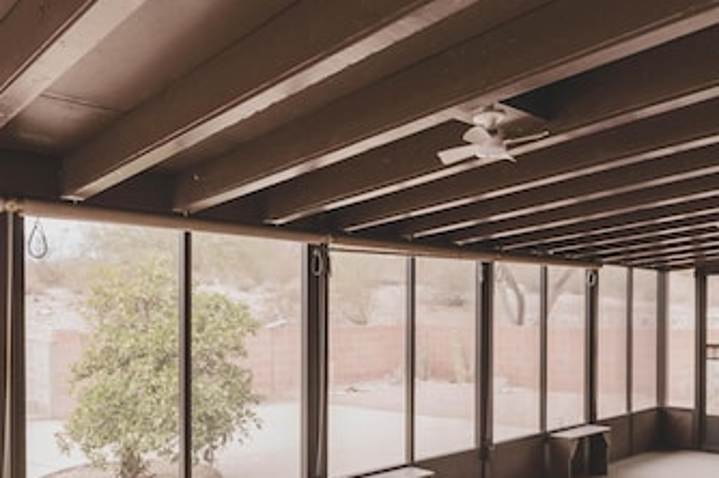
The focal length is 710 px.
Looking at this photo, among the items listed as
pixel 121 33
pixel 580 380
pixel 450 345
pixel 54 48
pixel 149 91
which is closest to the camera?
pixel 54 48

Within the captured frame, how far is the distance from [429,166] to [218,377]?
1.89m

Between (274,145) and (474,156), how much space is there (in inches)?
34.1

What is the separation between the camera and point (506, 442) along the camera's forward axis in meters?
6.48

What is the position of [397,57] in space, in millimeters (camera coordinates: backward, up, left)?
(-2528, 613, -119)

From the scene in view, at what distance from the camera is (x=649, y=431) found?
8772 mm

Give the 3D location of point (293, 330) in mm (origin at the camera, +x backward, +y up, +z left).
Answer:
(-4738, -621, 448)

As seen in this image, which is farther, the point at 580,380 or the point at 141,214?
the point at 580,380

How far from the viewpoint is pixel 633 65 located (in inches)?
107

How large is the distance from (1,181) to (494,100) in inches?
91.9

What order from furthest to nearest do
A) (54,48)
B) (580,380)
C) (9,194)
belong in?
1. (580,380)
2. (9,194)
3. (54,48)

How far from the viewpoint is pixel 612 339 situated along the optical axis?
8205mm

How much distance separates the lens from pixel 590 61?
7.15 feet

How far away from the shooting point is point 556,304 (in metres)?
7.32

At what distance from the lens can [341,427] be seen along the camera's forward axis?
501cm

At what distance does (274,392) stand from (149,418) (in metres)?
0.91

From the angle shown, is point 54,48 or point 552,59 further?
point 552,59

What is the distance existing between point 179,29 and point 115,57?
1.04 ft

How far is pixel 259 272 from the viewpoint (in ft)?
15.0

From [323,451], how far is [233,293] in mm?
1275

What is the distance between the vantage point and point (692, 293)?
8979mm

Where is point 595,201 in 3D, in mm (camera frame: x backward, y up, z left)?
(-4834, 226, -1510)

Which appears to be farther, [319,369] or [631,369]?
[631,369]
